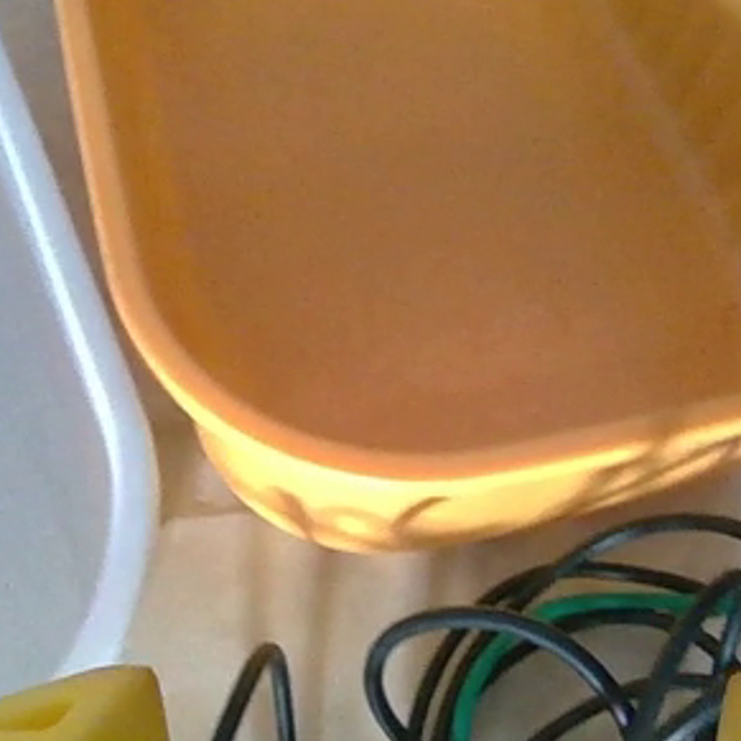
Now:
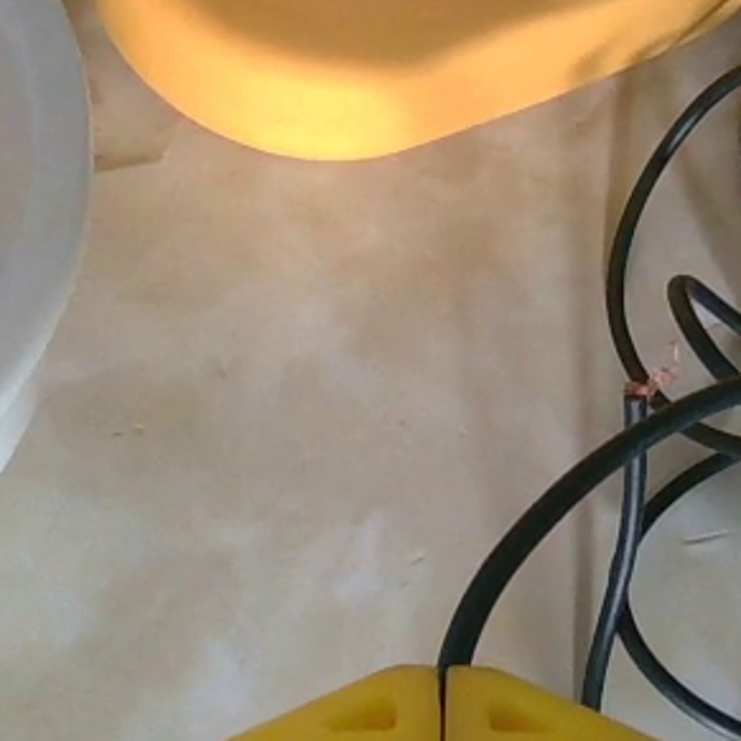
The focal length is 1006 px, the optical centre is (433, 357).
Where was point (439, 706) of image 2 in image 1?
on the gripper
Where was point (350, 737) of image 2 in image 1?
on the gripper
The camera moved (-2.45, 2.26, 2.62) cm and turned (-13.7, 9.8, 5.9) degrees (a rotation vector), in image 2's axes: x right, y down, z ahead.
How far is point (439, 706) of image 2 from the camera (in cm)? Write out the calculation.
Match in image 1: it moves with the camera, so can't triangulate
Estimated depth ~ 8.2 cm
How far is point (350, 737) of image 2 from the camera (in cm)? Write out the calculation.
Match in image 1: it moves with the camera, so can't triangulate
Estimated depth ~ 7.7 cm
